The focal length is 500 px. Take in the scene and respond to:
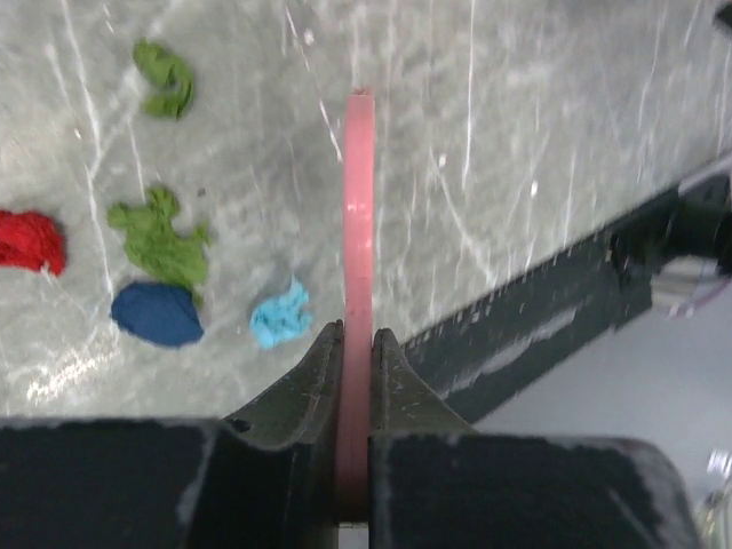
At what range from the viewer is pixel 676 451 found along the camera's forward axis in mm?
659

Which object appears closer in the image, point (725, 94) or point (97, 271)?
point (97, 271)

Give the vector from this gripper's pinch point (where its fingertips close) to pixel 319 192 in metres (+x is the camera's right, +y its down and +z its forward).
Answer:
(-0.034, -0.080, 0.229)

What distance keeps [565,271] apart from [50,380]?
453 millimetres

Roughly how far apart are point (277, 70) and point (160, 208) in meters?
0.12

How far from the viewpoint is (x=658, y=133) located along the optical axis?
51.8 cm

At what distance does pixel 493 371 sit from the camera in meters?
0.48

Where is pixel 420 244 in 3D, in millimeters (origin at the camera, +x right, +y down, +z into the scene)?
(47, -26, 424)

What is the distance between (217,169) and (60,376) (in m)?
0.17

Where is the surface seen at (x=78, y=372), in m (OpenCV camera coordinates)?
(-0.193, 0.066, 0.335)

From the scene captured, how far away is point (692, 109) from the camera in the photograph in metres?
0.53

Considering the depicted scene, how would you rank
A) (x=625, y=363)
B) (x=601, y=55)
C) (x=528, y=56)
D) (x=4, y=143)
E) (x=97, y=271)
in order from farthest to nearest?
(x=625, y=363), (x=601, y=55), (x=528, y=56), (x=97, y=271), (x=4, y=143)

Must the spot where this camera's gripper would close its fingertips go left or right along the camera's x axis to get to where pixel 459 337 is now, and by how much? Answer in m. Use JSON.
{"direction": "right", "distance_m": 0.088}

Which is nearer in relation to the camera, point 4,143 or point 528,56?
point 4,143

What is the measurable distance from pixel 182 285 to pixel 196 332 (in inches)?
1.34

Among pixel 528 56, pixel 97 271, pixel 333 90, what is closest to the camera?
pixel 97 271

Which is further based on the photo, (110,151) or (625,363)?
(625,363)

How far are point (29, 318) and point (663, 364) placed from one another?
658 mm

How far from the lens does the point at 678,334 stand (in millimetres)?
603

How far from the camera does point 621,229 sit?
52.0 centimetres

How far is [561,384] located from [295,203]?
0.35 metres

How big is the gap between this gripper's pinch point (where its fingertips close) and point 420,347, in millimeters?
304

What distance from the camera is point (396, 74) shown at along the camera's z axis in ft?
1.26

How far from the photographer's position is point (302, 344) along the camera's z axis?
39.9cm

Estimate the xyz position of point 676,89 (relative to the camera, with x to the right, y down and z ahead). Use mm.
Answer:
(334, -199, 516)

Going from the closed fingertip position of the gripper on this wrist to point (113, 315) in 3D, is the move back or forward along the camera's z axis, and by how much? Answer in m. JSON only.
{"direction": "forward", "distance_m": 0.176}

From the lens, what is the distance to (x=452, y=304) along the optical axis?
1.480ft
